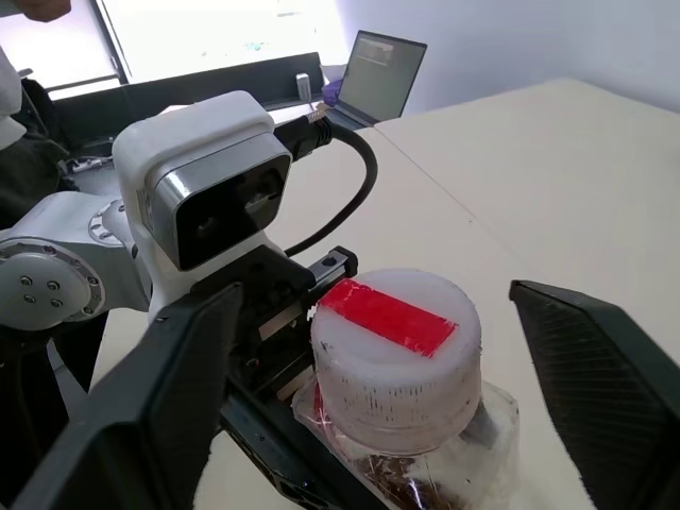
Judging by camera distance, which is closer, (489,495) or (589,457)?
(589,457)

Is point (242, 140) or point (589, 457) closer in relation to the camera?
point (589, 457)

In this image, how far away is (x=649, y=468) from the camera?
6.2cm

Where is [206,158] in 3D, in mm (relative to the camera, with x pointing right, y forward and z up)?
(-35, 111, 26)

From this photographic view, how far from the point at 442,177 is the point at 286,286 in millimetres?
433

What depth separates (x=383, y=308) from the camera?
9.7 centimetres

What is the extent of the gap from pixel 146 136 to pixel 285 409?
9.0 cm

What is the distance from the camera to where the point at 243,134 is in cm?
11.8

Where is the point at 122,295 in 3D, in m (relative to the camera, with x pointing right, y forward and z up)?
(-0.108, 0.208, -0.020)

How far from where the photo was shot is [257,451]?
12.2 cm

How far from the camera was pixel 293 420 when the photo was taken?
12.6 cm

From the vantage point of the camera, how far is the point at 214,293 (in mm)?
88

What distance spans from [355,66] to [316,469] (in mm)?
1179

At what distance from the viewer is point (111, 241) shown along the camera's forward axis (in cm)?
19.0

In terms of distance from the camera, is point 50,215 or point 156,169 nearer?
point 156,169

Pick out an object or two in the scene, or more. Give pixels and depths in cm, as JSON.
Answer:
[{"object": "white ribbed cap", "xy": [395, 356], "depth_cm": 8.7}]

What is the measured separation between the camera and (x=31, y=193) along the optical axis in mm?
576

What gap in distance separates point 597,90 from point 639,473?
0.80 metres
